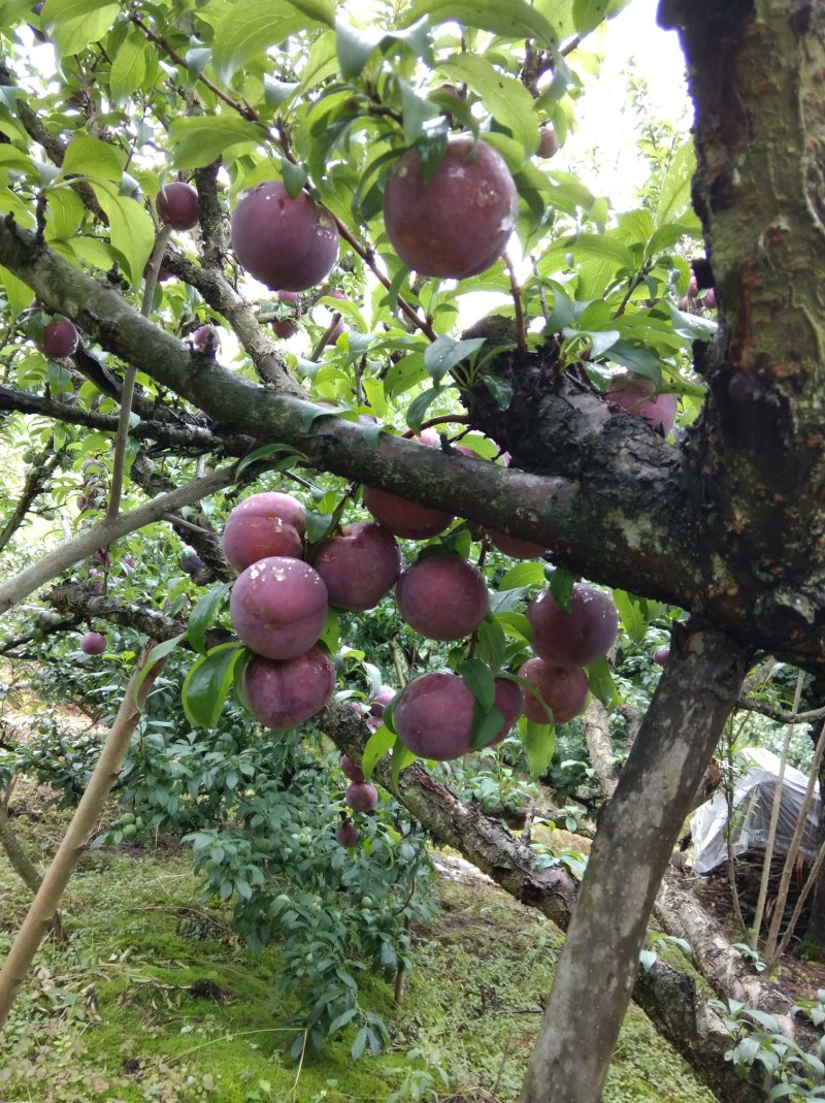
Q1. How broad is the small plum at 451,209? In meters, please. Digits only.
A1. 0.052

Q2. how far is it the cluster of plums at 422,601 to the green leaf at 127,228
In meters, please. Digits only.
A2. 0.263

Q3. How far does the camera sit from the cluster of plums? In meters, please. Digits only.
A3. 0.437

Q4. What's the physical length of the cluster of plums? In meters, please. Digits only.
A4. 0.179

